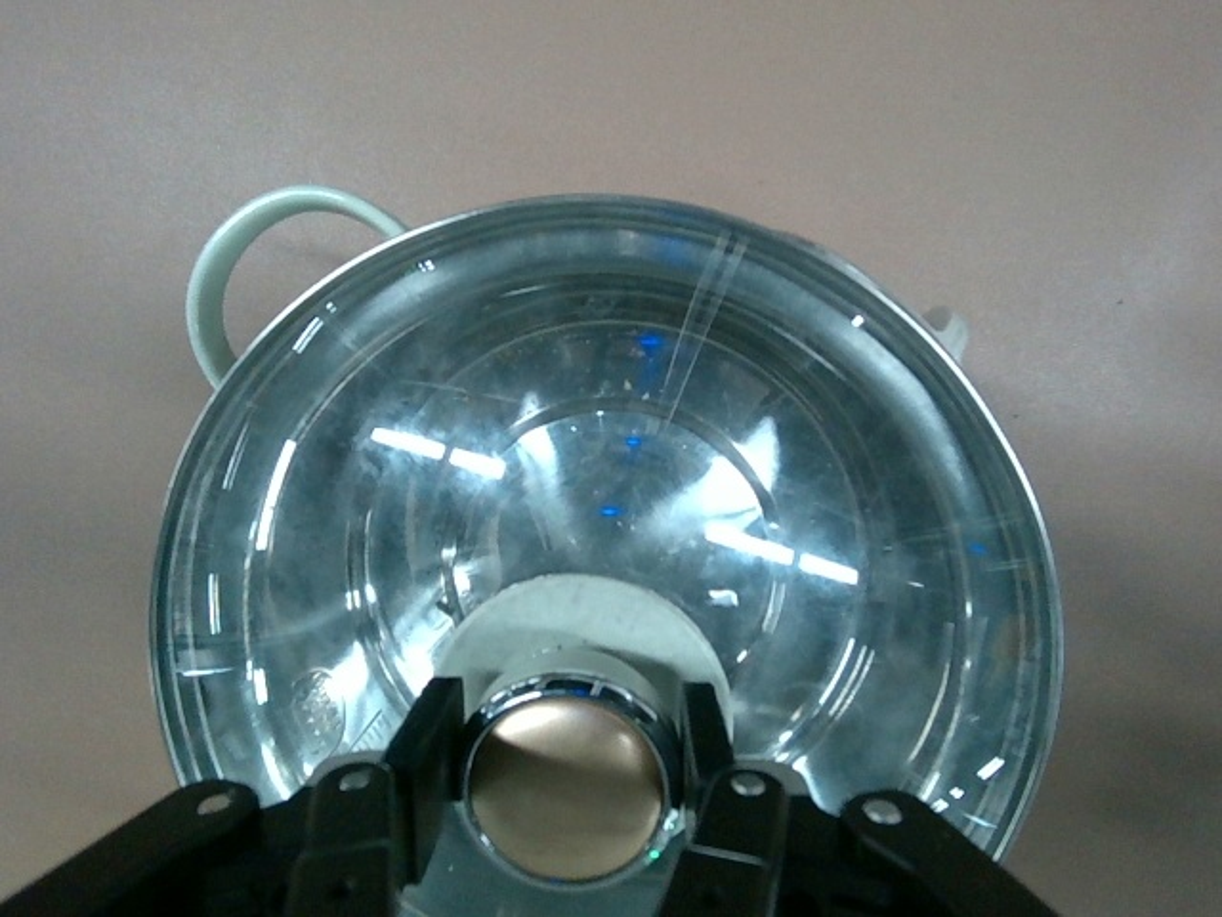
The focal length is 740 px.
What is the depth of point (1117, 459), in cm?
30.7
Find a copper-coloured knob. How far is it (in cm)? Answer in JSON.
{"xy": [566, 780], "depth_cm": 13.3}
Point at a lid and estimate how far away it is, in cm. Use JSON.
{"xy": [613, 440], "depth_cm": 21.1}
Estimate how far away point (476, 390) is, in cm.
20.7
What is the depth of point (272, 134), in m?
0.314
